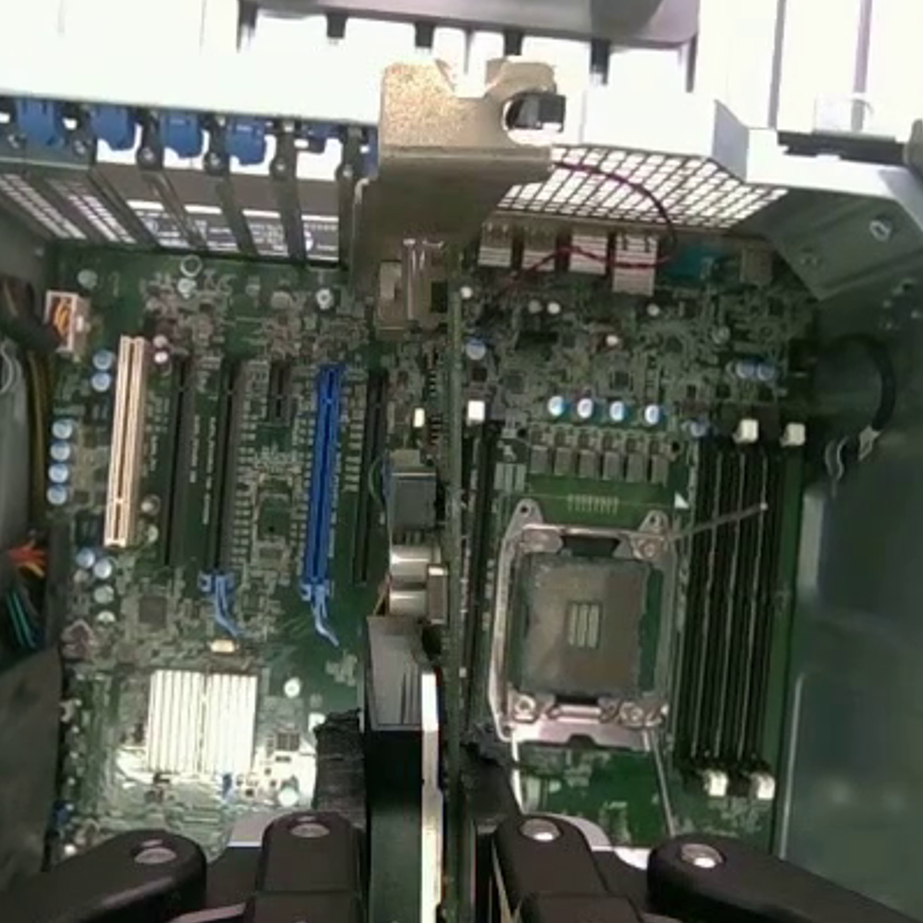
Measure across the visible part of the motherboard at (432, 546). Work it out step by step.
Physical size: about 31.4 cm
Edges: (52, 551), (797, 543)
Size in the image = sqrt((797 - 52)^2 + (551 - 543)^2) = 745 px
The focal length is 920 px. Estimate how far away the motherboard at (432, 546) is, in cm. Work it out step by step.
Distance from the camera = focal length * physical size / size in the image = 920 * 31.4 / 745 = 38.8 cm
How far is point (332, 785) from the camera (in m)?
0.13
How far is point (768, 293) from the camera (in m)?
0.39
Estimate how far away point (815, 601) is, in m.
0.38
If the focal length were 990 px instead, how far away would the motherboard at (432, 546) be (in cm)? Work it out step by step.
Distance from the camera = focal length * physical size / size in the image = 990 * 31.4 / 745 = 41.7 cm
